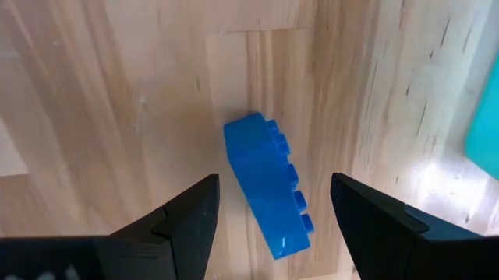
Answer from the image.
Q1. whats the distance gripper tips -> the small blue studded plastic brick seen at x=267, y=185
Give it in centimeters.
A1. 0.8 cm

